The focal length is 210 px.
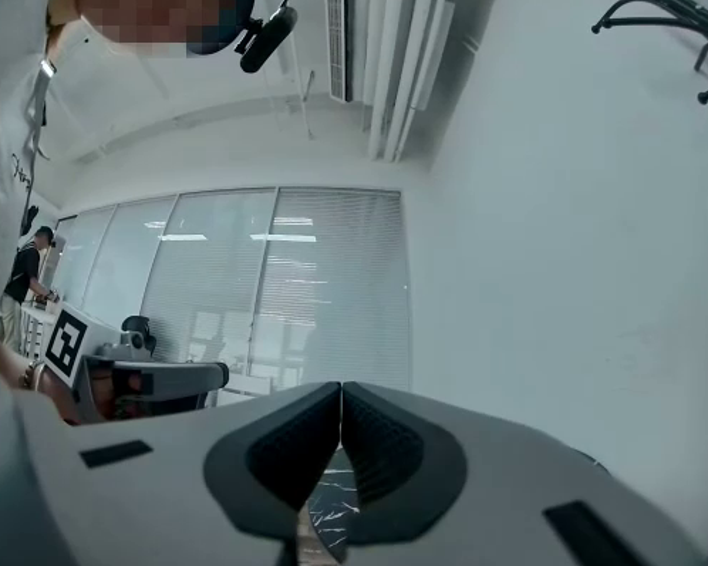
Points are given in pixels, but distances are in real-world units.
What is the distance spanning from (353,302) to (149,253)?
1922mm

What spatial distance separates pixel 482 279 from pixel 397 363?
765 millimetres

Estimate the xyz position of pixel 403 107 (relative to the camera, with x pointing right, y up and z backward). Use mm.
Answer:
(390, 1331, -1329)

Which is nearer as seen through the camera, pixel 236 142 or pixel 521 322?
pixel 521 322

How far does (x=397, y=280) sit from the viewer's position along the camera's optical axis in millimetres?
1554

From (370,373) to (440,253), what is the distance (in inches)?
41.09

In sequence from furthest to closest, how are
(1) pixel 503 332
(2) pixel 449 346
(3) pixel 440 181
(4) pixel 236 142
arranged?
(4) pixel 236 142 > (3) pixel 440 181 > (2) pixel 449 346 > (1) pixel 503 332

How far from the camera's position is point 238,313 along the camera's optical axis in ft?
4.605

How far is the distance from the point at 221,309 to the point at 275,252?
23.31 inches

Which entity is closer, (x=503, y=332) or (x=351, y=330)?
(x=503, y=332)

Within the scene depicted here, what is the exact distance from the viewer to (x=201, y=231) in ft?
5.135

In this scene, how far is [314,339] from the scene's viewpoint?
1407 millimetres

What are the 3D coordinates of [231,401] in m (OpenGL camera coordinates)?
(-0.803, -0.794, -1.182)

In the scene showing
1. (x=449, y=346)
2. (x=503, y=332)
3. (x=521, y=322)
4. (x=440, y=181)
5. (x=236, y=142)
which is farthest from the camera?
(x=236, y=142)

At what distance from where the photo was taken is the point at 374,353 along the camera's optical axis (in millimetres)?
1406

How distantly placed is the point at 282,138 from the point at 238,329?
1920 mm

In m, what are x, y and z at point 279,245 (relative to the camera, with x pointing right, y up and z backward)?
(-0.576, 0.292, -1.572)

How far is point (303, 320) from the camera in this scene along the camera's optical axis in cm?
143.5

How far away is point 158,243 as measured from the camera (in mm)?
1513

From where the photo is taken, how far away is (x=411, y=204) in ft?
5.708

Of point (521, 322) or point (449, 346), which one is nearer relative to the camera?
point (521, 322)

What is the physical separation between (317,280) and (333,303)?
201 mm

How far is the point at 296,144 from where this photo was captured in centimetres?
187.6
